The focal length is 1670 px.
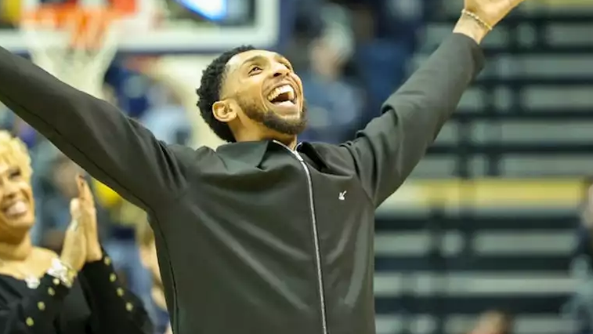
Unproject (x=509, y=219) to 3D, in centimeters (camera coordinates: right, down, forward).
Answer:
(182, 45, 1433)

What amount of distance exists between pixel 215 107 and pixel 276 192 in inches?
15.6

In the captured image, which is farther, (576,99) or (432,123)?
(576,99)

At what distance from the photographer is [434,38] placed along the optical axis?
1578cm

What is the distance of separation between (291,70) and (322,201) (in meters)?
0.49

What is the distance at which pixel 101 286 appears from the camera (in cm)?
511

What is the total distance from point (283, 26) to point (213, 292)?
8.10m

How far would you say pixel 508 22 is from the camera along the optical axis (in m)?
15.8

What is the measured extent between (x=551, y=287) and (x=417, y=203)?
1.35m

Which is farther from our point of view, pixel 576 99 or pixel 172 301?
pixel 576 99

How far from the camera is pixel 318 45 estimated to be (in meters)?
13.9

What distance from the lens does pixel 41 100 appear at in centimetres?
397

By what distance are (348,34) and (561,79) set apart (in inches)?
86.5

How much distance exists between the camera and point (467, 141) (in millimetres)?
14734

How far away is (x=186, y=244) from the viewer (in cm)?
412

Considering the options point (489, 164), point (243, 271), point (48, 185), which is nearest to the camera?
point (243, 271)

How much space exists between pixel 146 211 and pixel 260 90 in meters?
0.44

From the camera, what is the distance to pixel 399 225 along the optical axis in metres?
14.4

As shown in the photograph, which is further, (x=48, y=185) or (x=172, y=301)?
(x=48, y=185)

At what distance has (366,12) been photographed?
15.1 m

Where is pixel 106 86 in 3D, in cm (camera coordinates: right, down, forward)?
(-153, -65, 1337)

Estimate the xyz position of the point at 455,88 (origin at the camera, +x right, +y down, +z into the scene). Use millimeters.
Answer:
(451, -221, 4744)

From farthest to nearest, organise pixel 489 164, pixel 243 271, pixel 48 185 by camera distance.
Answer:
pixel 489 164 → pixel 48 185 → pixel 243 271
